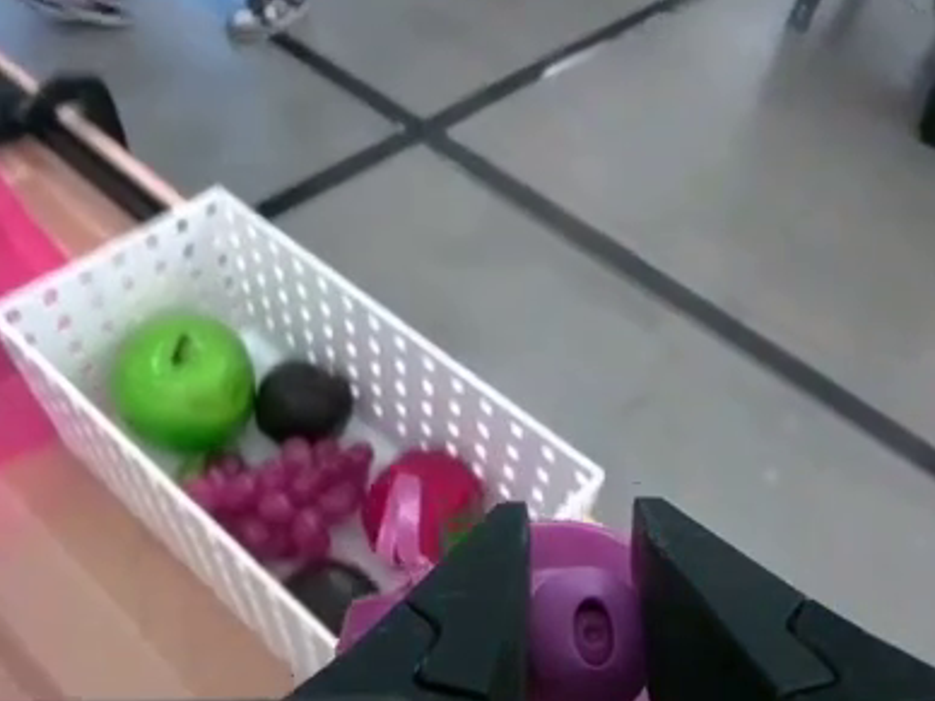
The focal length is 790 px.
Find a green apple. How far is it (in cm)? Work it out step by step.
Location: (184, 379)
Opposite edges: (112, 381), (254, 381)
Span in the image = 254 − 112 = 142 px
Actual span ≈ 7.7 cm
Distance = focal length × actual span / span in the image = 790 × 7.7 / 142 = 42.8 cm
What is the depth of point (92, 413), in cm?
35.3
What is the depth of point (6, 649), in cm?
40.5
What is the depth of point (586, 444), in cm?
156.8
